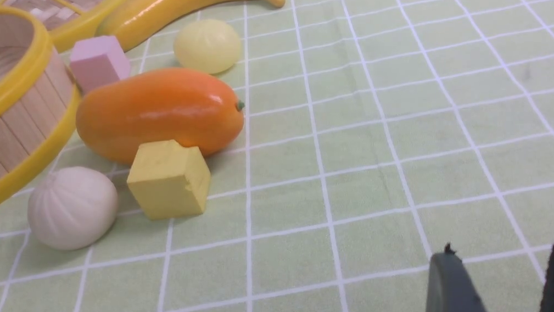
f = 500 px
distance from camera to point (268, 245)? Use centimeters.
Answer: 29.2 cm
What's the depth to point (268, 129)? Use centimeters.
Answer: 36.9 cm
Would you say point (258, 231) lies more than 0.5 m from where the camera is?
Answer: No
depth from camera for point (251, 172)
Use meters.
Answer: 0.339 m
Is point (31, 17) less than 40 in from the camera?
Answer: Yes
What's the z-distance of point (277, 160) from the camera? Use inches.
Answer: 13.5 in
